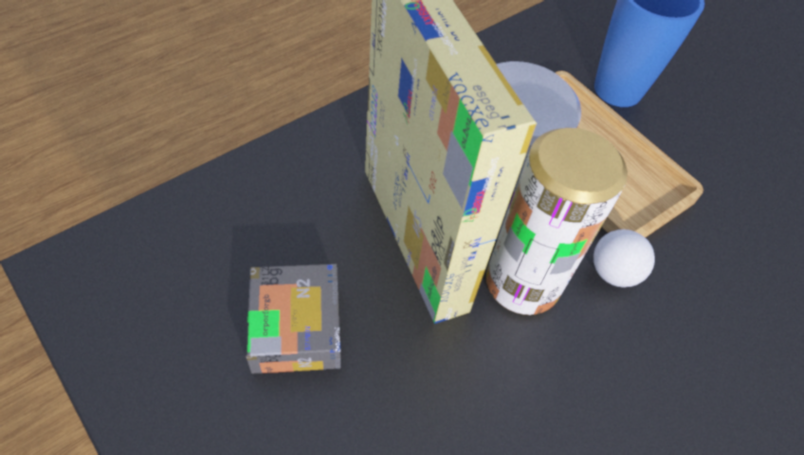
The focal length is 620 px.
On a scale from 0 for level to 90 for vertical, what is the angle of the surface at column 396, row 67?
90 deg.
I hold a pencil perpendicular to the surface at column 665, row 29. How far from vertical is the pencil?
88 deg.
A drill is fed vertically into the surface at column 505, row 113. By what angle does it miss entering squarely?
0 deg.
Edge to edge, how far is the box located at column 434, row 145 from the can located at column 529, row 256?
1.9 centimetres.
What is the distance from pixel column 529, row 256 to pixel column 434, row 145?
9.4 centimetres.
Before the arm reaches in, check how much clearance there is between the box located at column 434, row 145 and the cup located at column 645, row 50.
19.3 centimetres.
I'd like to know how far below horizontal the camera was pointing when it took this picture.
55 deg.
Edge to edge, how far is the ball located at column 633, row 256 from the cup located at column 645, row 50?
15.2 centimetres.
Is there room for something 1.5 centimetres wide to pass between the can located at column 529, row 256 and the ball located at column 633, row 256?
Yes.
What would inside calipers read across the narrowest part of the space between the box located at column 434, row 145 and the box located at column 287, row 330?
5.2 centimetres.
